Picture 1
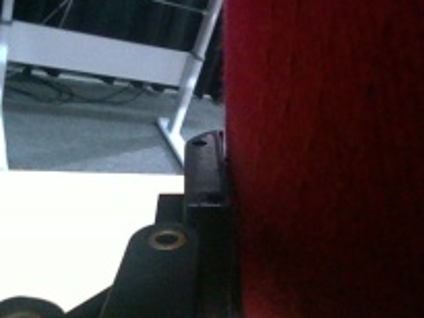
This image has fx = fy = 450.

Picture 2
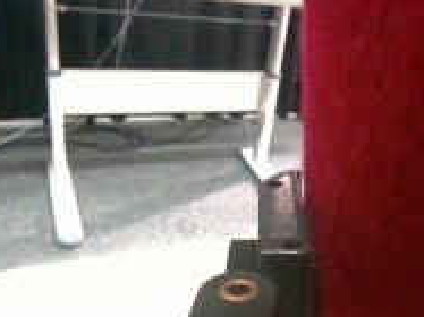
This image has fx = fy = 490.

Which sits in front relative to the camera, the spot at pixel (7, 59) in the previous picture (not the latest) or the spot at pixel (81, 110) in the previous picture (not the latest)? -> spot at pixel (7, 59) in the previous picture (not the latest)
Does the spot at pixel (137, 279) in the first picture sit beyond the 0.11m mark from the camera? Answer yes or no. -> no
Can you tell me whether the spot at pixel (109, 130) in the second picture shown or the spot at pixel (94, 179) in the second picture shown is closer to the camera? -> spot at pixel (94, 179) in the second picture shown
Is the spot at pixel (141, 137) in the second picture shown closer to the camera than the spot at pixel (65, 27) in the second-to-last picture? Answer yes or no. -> no
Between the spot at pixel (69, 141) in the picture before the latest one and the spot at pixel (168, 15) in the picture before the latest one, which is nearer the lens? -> spot at pixel (69, 141) in the picture before the latest one
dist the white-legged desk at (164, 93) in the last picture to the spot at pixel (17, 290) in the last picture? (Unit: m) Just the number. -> 1.34
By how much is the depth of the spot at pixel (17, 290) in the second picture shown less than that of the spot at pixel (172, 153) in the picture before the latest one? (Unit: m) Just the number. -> 1.45
